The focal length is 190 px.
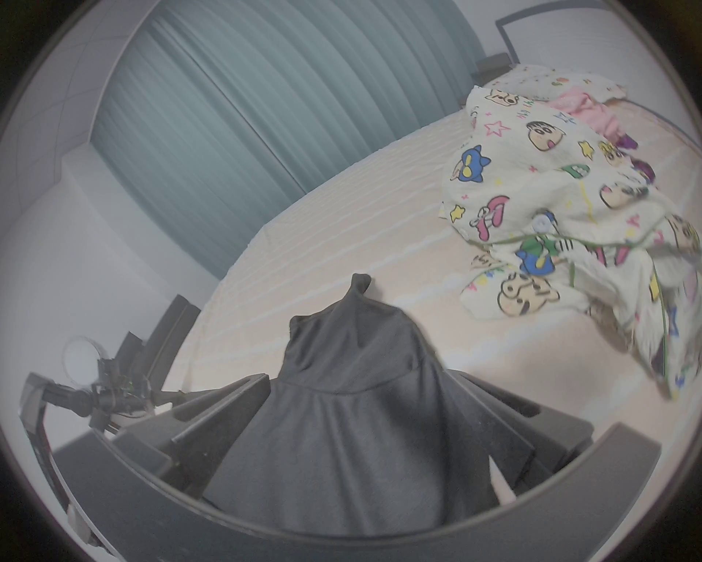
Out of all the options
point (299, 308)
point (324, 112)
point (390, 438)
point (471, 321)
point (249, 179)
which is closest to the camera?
point (390, 438)

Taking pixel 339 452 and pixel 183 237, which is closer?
pixel 339 452

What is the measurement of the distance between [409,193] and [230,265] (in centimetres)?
225.8

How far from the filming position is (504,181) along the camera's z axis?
5.25 inches

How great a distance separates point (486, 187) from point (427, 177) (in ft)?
0.804

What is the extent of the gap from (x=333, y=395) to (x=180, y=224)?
2393 mm

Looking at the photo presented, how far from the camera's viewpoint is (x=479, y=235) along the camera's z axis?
0.158 metres

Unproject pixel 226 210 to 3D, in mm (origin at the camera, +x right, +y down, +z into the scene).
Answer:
(-1162, -660, 1511)

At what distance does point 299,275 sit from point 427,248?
0.252 metres

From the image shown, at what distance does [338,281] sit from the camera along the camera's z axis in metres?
0.287

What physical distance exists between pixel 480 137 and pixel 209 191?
1985mm

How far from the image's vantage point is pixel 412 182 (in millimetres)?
385

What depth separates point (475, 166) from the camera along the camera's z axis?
6.14 inches

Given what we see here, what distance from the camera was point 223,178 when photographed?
1300 millimetres

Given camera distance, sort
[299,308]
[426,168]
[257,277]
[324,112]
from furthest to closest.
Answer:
1. [324,112]
2. [257,277]
3. [426,168]
4. [299,308]

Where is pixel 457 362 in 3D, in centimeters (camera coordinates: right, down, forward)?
(8.4, 6.4, 12.9)

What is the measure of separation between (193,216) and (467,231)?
7.426 ft

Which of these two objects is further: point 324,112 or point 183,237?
point 183,237

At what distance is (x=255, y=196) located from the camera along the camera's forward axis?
1428mm

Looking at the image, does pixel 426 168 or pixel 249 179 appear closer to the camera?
pixel 426 168

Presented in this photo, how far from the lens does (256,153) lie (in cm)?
117.9

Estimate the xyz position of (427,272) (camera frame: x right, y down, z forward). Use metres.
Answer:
(0.087, -0.009, 0.203)

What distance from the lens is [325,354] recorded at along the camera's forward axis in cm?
19.4
